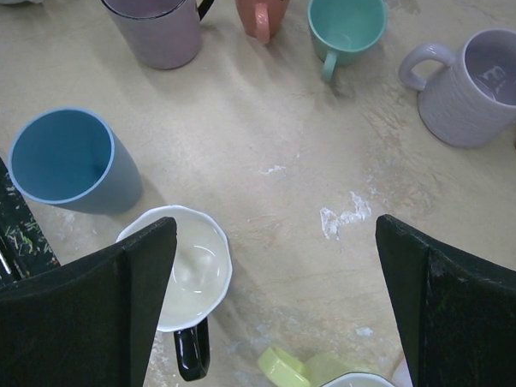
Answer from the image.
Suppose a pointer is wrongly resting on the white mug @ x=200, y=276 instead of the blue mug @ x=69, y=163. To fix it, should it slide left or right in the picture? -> Left.
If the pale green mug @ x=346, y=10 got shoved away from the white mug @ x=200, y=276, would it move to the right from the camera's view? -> Yes.
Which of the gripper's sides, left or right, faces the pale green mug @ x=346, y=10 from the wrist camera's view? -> Right.
